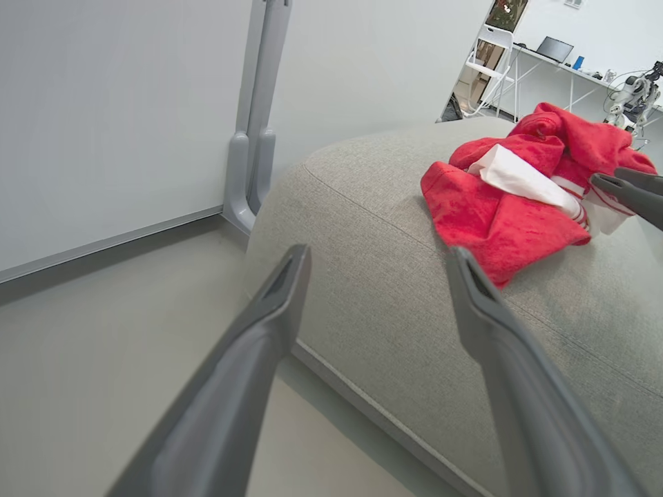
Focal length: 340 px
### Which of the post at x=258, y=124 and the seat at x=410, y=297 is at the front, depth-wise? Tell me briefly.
It's the seat.

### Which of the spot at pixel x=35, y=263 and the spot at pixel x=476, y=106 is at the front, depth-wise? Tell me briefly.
It's the spot at pixel x=35, y=263.

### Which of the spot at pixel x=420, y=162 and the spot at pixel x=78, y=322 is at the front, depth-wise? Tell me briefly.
It's the spot at pixel x=420, y=162.

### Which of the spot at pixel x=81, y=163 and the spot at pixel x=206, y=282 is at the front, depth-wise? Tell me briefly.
It's the spot at pixel x=81, y=163.

